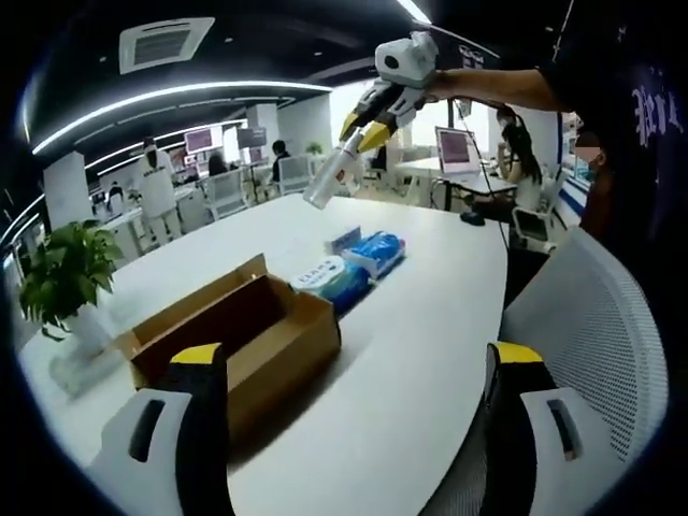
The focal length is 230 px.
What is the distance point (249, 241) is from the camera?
722mm

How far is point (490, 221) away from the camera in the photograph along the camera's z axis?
748mm

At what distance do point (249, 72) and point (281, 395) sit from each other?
531.0 centimetres

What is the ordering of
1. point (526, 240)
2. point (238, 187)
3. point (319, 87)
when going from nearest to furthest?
1. point (526, 240)
2. point (238, 187)
3. point (319, 87)

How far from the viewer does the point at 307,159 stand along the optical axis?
300.4cm

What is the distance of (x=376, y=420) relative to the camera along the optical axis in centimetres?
21.7

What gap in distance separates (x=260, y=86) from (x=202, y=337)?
20.009 ft

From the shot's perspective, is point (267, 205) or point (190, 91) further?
point (190, 91)

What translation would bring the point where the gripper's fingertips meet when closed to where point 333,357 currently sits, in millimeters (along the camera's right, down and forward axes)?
(-27, 111, 189)

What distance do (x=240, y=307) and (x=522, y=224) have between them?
6.158ft

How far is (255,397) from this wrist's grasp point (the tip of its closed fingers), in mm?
171

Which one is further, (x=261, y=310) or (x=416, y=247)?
(x=416, y=247)

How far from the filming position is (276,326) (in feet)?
1.21

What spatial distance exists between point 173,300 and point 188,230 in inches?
106.36

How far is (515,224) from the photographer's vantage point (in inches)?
56.07

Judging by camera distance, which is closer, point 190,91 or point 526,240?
point 526,240

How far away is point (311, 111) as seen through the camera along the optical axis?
5.60 meters

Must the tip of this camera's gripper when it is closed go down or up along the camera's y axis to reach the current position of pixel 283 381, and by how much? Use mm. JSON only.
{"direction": "down", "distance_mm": 107}

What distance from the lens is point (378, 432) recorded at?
0.20 metres

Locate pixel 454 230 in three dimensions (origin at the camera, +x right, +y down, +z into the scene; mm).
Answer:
(329, -61, 693)

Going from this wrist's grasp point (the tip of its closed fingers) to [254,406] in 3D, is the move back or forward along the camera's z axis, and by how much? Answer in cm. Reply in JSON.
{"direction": "forward", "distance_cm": 7.1}

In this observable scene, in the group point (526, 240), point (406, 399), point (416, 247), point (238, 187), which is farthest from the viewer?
point (238, 187)

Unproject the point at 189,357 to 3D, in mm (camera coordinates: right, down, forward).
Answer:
(-71, 47, 71)

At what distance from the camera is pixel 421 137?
4540 mm

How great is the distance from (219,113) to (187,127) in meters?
1.08

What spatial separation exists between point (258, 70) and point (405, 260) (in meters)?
5.11

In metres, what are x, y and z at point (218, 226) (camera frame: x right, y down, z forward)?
(-0.624, -0.107, 0.919)
